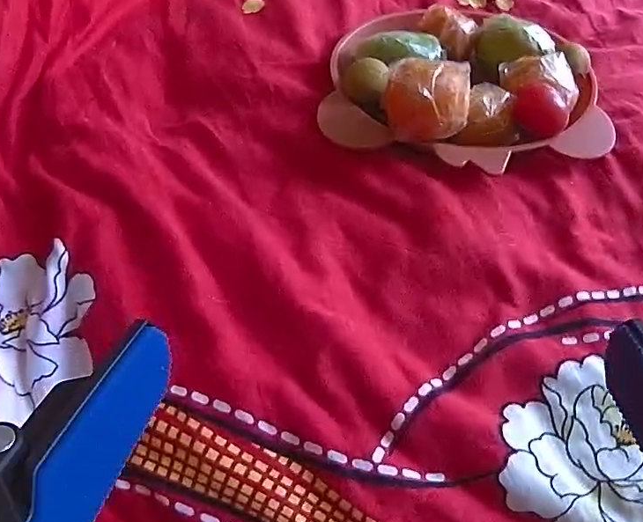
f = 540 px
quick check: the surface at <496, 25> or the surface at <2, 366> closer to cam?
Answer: The surface at <2, 366>
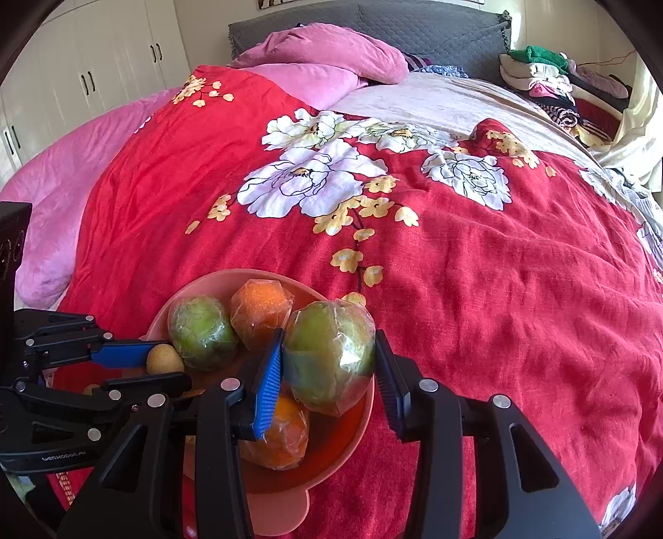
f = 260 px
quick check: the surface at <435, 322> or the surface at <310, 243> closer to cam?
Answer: The surface at <435, 322>
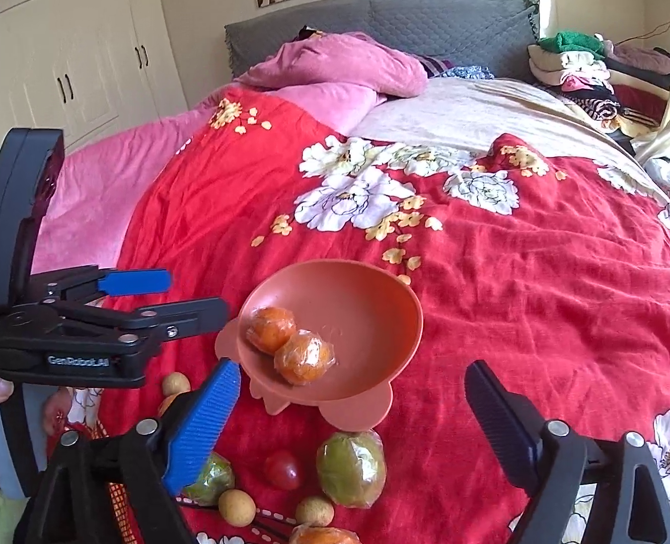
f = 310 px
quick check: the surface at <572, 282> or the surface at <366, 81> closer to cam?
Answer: The surface at <572, 282>
